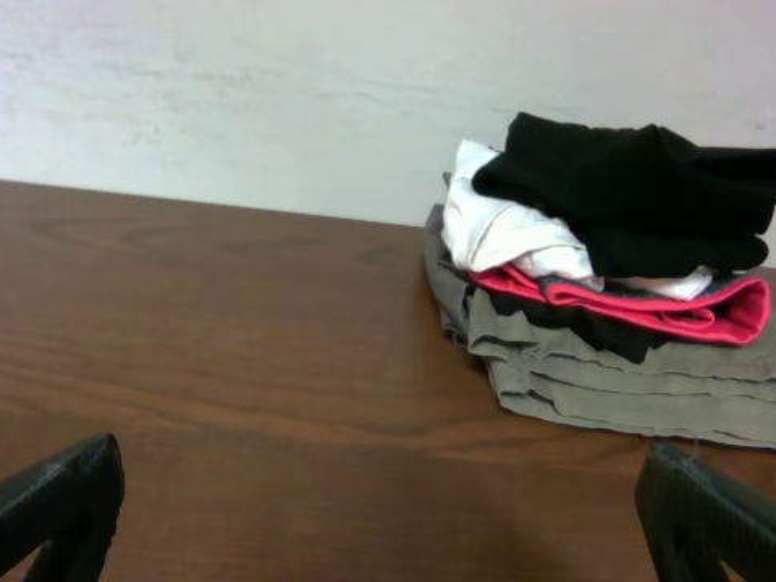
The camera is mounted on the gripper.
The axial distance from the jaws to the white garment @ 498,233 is 27.8 cm.
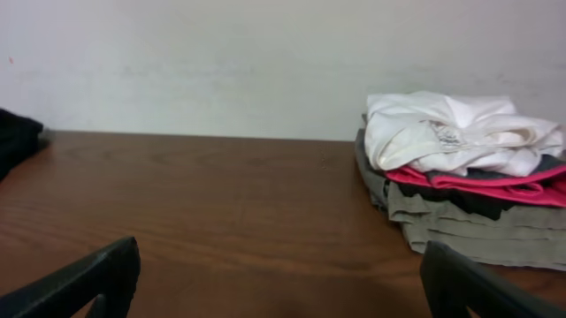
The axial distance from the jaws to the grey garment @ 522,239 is 17.8 cm.
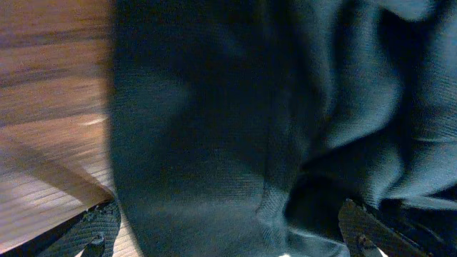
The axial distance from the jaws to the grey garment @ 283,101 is 2.6 cm.
